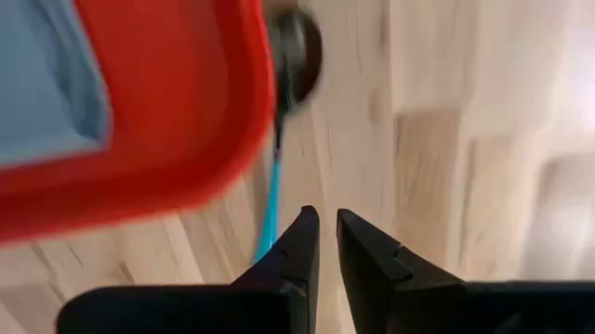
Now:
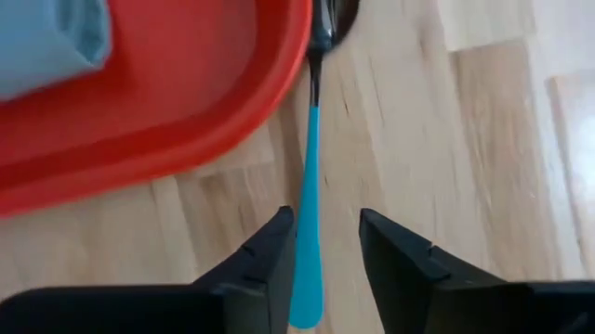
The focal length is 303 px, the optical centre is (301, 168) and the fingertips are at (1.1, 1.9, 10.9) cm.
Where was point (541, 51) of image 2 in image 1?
[470, 115]
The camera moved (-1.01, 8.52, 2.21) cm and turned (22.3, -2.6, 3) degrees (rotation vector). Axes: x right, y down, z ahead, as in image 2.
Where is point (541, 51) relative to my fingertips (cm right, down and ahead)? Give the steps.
In image 1: (470, 115)
Lens distortion: small
Without the rotation = (470, 115) rotated by (-22.3, 2.6, -3) degrees = (489, 225)
Disparity in y = 225 − 51 = 174 px
Pixels from centre = 225 − 168 = 57 px
Depth = (focal length × move down − pixels from centre × move ahead) / disparity = (303 × 8.52 − 57 × 2.21) / 174 = (2581.56 − 125.97) / 174 = 2455.59 / 174 = 14.1 cm
Right of the camera = (x − centre x) × depth / focal length = (541 − 301) × 14.1 / 303 = 11.2 cm
Down from the camera = (y − centre y) × depth / focal length = (51 − 168) × 14.1 / 303 = -5.4 cm
Offset = (right, down, depth) − fingertips = (11.2, -5.4, 14.1) − (1.1, 1.9, 10.9) = (10.1, -7.3, 3.2) cm
If I closed now, would that point be between the fingertips? no
